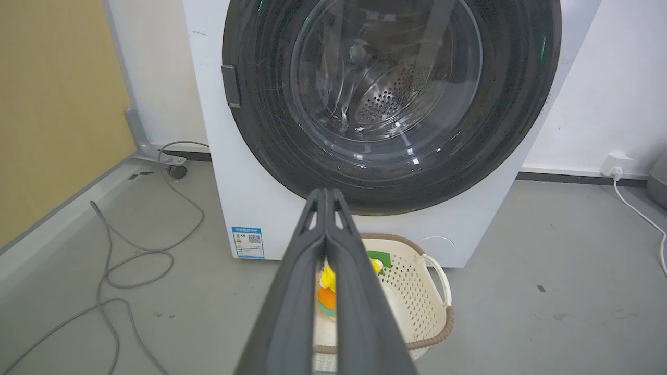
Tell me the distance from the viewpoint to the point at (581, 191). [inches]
42.5 in

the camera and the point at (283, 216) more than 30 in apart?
no

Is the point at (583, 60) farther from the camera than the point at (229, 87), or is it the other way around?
the point at (583, 60)

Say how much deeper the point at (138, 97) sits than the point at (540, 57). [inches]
24.6 in

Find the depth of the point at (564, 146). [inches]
41.2 in

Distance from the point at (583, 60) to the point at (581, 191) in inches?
22.6 in

